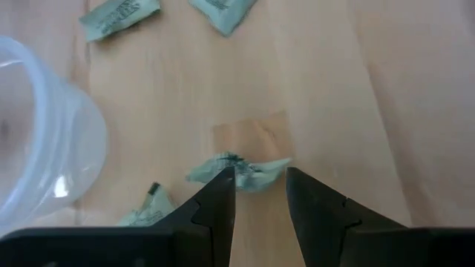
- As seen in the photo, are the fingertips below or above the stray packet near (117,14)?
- Below.
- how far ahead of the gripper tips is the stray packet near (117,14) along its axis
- About 8.9 centimeters.
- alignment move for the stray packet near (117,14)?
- Left by 9.6 centimeters / up by 7.8 centimeters.
